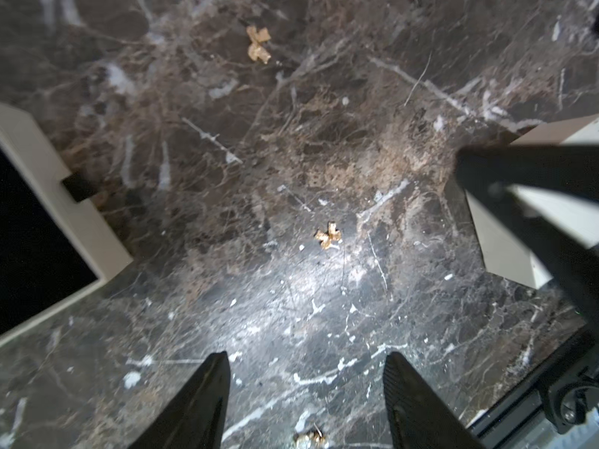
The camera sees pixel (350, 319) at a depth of 175mm.
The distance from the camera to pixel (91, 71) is 118mm.
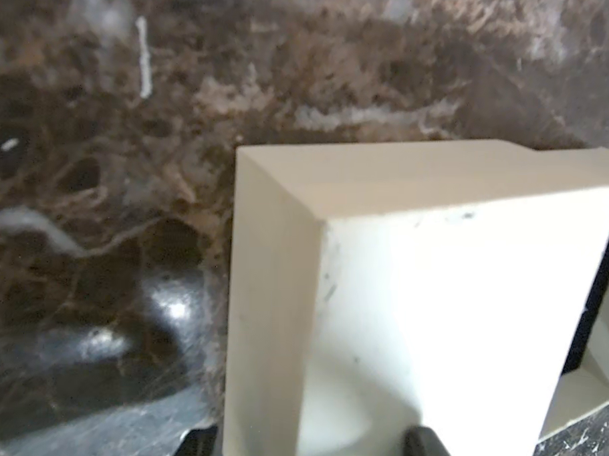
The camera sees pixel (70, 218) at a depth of 82mm.
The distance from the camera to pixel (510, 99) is 125mm.
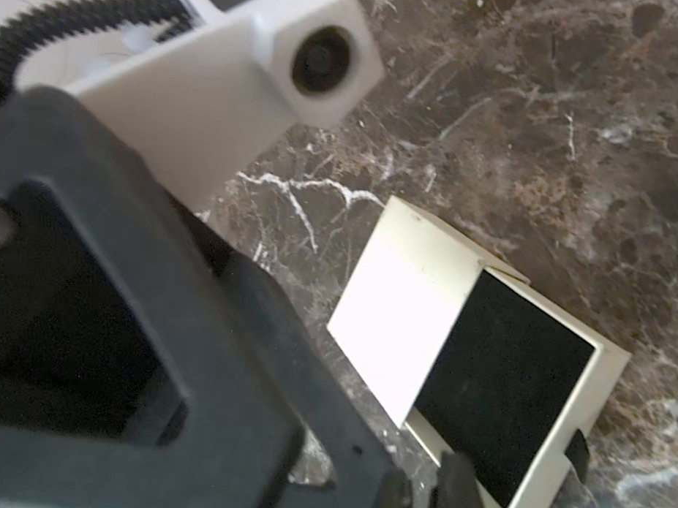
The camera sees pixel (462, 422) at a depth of 209mm.
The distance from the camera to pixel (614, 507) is 173mm.
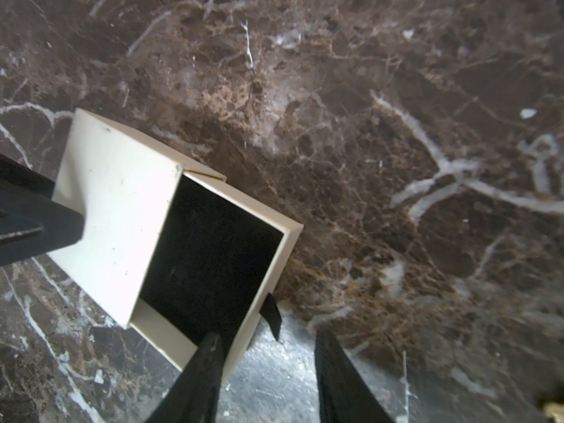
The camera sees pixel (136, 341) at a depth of 152mm.
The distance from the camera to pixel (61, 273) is 176mm.
